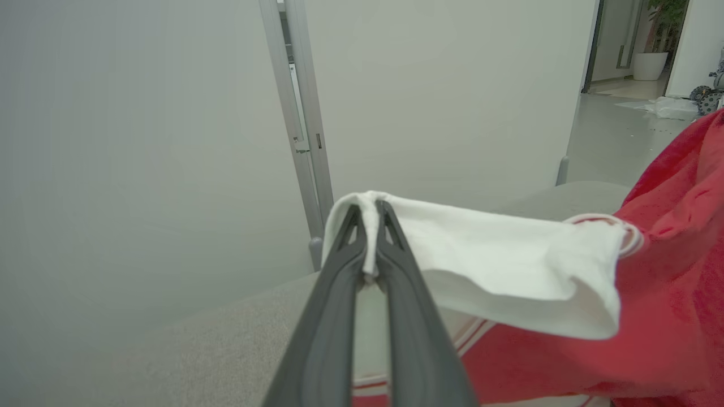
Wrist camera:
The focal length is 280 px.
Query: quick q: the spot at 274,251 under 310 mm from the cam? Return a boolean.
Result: False
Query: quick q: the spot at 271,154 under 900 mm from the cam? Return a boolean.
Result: True
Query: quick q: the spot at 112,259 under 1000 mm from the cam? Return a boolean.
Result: True
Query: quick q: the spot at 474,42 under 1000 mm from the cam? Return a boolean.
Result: True
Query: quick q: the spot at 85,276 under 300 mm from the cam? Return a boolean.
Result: False
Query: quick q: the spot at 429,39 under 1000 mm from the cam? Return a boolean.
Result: True
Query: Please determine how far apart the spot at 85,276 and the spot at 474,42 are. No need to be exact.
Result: Roughly 1015 mm.
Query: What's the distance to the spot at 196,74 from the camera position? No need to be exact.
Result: Roughly 484 mm.
